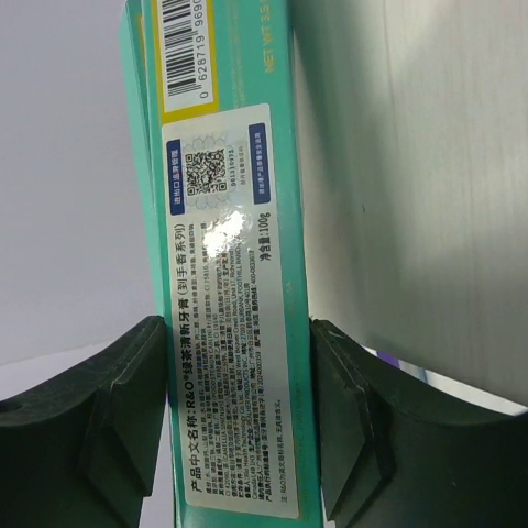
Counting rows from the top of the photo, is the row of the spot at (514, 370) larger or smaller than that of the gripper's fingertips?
The row number is larger for the spot at (514, 370).

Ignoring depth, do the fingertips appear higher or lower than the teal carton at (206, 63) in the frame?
In the frame, the fingertips appear lower than the teal carton at (206, 63).

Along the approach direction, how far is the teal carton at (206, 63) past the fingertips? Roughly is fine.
Something like 4cm.

